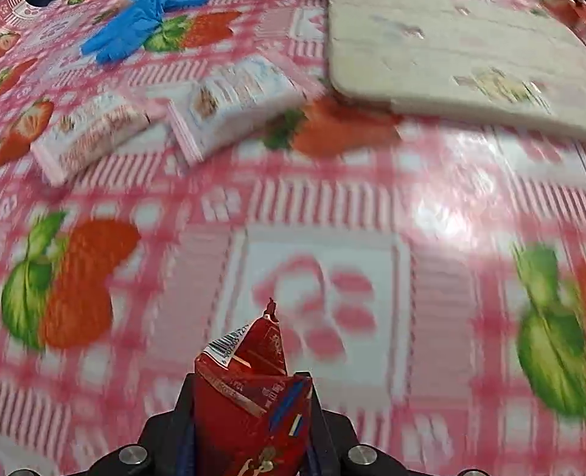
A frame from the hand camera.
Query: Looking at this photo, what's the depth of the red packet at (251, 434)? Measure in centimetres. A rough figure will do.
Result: 7
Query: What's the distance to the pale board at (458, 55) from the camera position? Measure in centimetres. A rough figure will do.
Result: 22
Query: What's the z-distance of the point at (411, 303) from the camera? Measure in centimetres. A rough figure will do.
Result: 14
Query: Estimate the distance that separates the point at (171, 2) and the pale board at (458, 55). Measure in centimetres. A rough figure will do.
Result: 29
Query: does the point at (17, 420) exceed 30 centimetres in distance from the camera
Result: Nope
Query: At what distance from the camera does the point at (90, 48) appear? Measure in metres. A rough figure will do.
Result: 0.29
